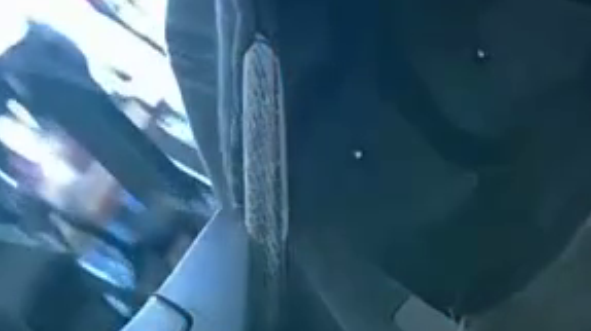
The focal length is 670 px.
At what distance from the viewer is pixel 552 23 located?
0.510ft

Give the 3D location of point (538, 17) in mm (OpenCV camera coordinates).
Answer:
(53, -33, 154)

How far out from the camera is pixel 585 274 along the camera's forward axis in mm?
185

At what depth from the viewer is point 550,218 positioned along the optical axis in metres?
0.169

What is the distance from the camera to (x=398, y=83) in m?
0.149

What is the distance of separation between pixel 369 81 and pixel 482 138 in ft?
0.102

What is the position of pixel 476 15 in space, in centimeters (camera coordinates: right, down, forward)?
(3.9, -3.3, 15.1)

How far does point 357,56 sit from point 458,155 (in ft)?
0.112

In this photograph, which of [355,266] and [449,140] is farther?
[449,140]

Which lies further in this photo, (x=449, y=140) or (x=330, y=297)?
(x=449, y=140)

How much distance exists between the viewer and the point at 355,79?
5.70 inches

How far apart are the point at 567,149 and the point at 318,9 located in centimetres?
7.1

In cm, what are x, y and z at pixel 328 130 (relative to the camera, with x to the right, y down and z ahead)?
(0.7, -0.8, 14.5)

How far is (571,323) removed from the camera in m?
0.184

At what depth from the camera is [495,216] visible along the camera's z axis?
0.539 feet

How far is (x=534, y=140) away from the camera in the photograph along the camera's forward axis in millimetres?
162

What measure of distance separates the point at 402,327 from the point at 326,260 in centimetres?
1.8

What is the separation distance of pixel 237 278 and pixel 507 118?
10.0 centimetres

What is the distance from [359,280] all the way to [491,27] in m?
0.091

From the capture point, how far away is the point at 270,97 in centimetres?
9.9
